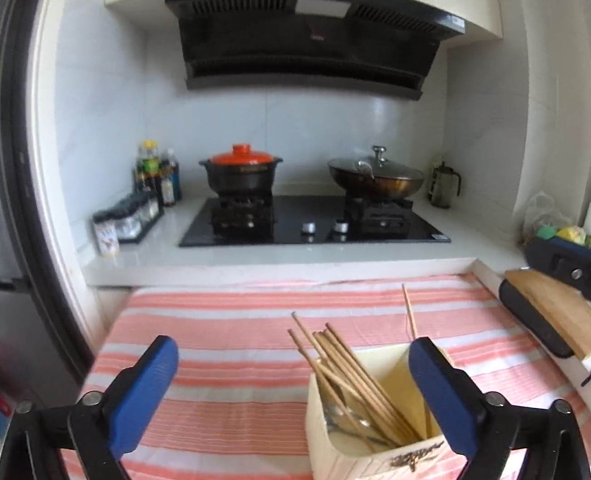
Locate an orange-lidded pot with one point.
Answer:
[242,167]

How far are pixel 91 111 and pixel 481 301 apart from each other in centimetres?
110.8

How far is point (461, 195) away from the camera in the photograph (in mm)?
1003

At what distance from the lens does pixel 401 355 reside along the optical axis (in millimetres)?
297

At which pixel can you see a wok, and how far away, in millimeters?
(376, 177), 725 millimeters

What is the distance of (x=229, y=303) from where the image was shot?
21.53 inches

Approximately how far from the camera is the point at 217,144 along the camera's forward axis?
1.021m

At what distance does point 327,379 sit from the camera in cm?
26.8

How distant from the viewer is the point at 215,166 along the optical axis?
75.1 centimetres

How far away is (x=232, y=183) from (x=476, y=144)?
2.967ft

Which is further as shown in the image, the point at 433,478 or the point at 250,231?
the point at 250,231

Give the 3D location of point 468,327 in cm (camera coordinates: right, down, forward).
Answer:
(35.7, 17.5, 47.9)

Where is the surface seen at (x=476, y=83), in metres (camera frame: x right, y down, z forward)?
(0.699, -0.620, 0.797)

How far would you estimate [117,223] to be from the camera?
2.082 ft

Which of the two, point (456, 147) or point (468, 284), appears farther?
point (456, 147)

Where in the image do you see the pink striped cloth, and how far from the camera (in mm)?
(222, 322), 494 mm

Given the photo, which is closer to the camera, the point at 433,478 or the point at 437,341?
the point at 433,478

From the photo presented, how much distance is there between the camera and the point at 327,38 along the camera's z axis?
75.4 centimetres

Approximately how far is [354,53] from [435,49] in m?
0.312

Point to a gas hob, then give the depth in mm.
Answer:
(317,227), 788 mm

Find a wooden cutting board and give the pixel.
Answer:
(567,313)

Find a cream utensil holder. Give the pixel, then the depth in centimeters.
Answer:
[367,463], 17.6 centimeters

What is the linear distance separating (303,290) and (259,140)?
68.0 cm
